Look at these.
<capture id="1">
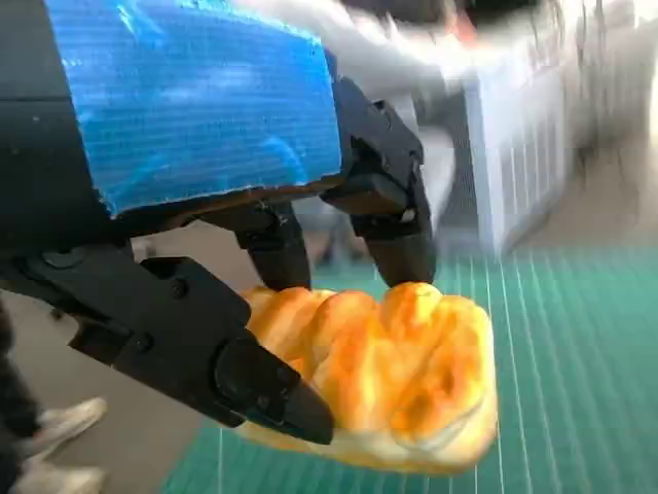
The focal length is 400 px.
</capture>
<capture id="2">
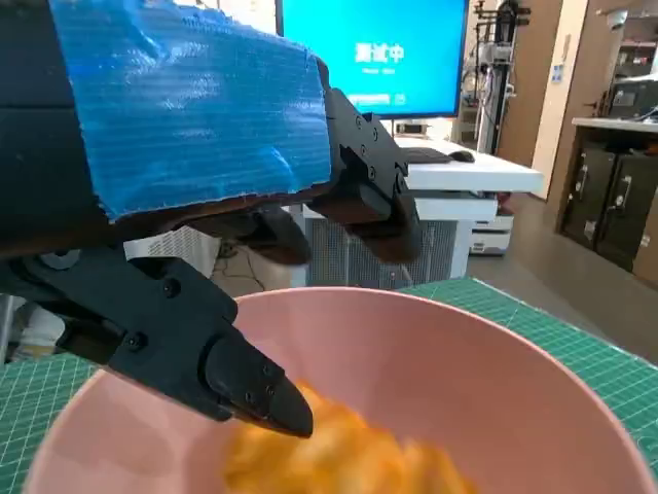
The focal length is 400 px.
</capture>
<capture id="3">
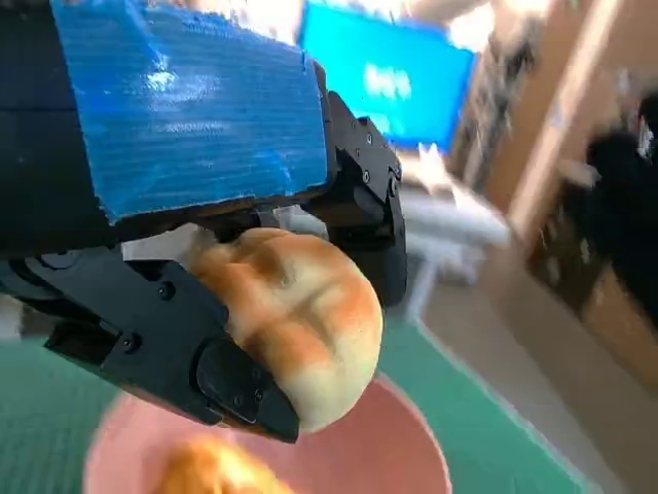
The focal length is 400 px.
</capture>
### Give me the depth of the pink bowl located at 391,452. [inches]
11.1 in

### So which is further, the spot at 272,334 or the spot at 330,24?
The spot at 330,24

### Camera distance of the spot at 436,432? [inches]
15.5 in

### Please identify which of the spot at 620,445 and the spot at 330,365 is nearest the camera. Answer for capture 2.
The spot at 620,445

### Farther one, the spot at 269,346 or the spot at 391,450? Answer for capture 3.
The spot at 391,450

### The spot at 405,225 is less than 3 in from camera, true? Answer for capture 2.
Nope

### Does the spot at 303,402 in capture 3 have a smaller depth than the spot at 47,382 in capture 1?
Yep

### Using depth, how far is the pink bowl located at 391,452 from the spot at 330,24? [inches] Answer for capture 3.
46.0 in

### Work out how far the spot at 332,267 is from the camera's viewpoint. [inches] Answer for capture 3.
5.0 in

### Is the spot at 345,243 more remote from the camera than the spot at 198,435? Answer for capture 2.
Yep

